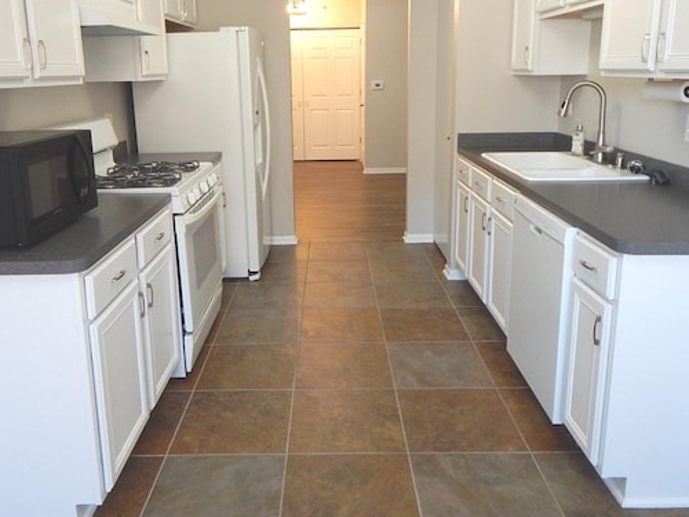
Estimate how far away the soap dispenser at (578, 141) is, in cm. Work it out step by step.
Opposite edges: (579, 122), (577, 155)
Physical size ~ 18.9 cm
Size in the image = sqrt((579 - 577)**2 + (155 - 122)**2) = 33 px
Focal length ~ 580 px
Depth = focal length * physical size / size in the image = 580 * 18.9 / 33 = 332.2 cm
